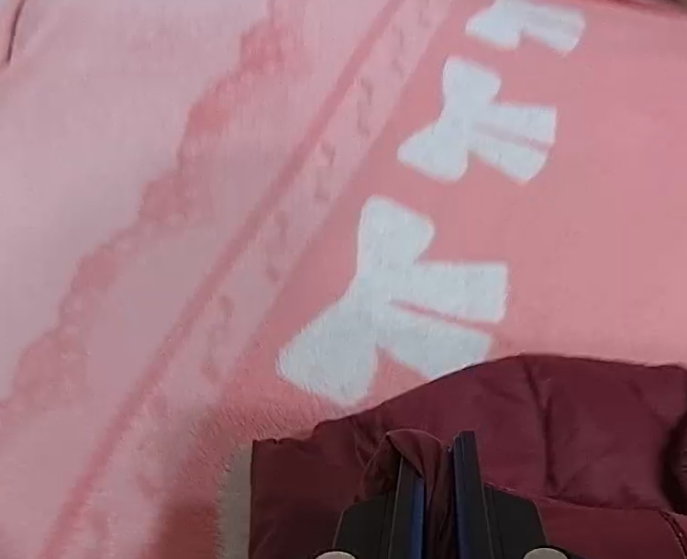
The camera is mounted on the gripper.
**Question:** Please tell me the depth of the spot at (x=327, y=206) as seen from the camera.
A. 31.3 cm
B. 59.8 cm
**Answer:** A.

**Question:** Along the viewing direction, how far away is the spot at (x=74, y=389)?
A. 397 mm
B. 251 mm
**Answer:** B.

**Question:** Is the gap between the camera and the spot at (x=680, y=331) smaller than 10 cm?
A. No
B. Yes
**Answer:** A.

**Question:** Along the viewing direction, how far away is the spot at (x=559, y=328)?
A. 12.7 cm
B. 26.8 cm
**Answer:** B.

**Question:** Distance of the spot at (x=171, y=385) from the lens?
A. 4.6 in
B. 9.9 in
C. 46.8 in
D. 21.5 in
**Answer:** B.

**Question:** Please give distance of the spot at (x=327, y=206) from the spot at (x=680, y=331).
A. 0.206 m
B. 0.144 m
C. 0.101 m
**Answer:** A.

